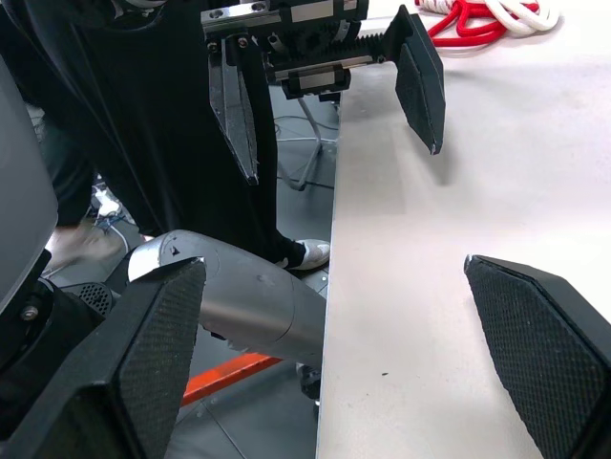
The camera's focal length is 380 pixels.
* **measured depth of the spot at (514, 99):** 19.3 cm
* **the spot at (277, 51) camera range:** 18.2 cm
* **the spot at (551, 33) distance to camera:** 23.2 cm
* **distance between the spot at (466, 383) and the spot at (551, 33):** 23.5 cm
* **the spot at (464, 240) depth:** 13.9 cm
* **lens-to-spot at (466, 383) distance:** 10.3 cm
